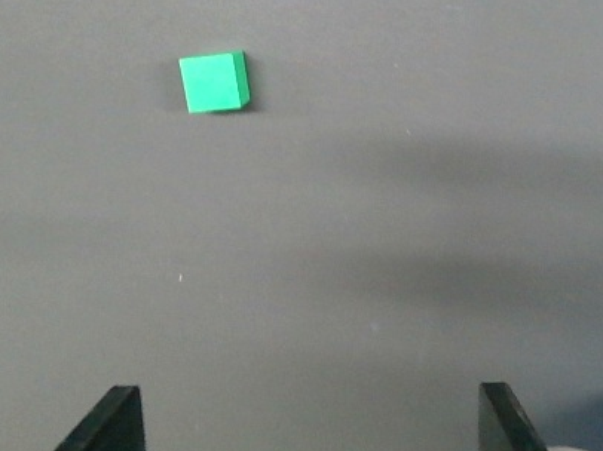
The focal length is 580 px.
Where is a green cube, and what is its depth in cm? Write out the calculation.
Position in the image: (214, 79)
Edges: (184, 87), (247, 78)
Size in pixels = √((247 − 184)² + (87 − 78)²) = 64 px
Physical size ≈ 4.2 cm
Depth = focal length × physical size ÷ size in pixels = 580 × 4.2 ÷ 64 = 38.1 cm
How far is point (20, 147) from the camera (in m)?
0.42
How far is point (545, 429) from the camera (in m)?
0.49
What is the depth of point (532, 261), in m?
0.44
